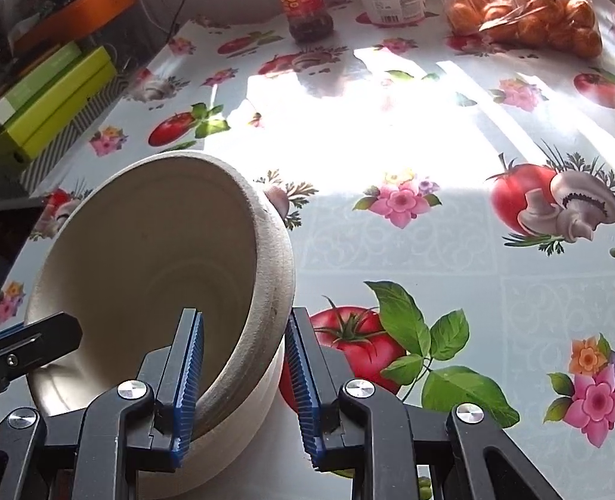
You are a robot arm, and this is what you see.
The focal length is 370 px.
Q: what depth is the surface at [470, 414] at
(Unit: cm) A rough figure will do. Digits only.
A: 8
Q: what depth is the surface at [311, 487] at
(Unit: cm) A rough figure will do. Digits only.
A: 15
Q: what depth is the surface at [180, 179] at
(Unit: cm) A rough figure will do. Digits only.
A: 16
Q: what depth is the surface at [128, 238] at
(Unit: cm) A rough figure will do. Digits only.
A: 17
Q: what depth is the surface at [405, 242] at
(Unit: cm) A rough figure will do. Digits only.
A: 22
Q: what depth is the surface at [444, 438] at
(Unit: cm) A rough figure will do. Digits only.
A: 7
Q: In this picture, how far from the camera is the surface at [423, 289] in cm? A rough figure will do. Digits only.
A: 20
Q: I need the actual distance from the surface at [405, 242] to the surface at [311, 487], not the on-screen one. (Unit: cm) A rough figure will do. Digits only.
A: 15
